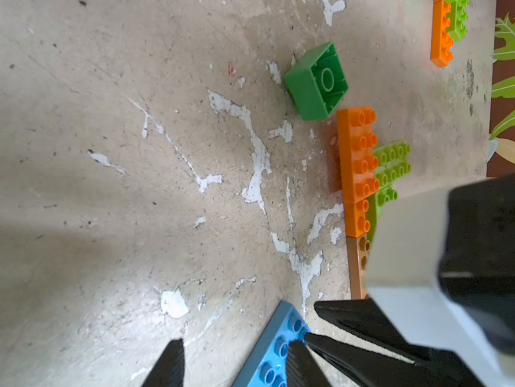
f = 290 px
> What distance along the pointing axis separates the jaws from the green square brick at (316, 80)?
roughly 0.125 m
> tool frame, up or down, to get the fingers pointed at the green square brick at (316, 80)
up
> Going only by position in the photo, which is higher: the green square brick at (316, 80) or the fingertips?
the green square brick at (316, 80)
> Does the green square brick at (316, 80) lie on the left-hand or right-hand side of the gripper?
right
